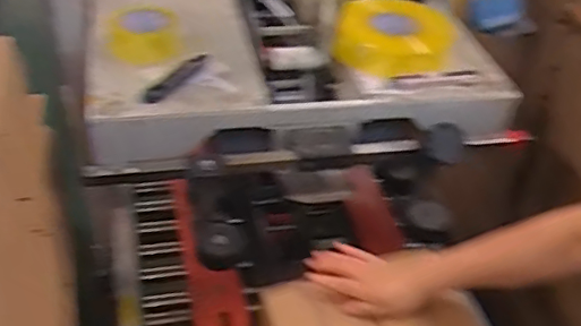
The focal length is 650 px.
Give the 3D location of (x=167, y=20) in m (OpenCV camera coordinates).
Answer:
(-0.206, -0.238, 1.101)

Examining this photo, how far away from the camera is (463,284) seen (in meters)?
0.828

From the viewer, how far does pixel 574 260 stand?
29.49 inches

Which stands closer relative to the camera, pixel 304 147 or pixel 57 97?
pixel 304 147

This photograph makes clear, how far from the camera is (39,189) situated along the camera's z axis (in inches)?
35.14

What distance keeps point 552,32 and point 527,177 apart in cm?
34.0

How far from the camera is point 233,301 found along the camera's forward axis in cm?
120.2

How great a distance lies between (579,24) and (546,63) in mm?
152

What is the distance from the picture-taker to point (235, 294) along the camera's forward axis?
4.063 ft

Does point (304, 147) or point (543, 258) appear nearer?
point (543, 258)

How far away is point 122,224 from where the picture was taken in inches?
56.74

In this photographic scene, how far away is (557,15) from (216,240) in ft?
2.822

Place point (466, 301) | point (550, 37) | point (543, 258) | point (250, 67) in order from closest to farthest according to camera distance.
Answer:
1. point (543, 258)
2. point (466, 301)
3. point (250, 67)
4. point (550, 37)

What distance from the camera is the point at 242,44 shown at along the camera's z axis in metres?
1.188

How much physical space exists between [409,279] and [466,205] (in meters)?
0.780

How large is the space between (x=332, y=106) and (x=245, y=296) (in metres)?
0.464

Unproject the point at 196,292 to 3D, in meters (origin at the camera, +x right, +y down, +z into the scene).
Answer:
(-0.184, 0.254, 1.277)

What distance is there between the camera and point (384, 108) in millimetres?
1051

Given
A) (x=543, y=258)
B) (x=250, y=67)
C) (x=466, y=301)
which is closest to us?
(x=543, y=258)

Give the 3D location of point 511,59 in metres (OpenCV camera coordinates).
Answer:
(0.486, -0.228, 1.436)

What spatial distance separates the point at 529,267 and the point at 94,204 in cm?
100.9

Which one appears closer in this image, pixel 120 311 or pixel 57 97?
pixel 120 311

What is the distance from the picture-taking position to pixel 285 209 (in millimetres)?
1489
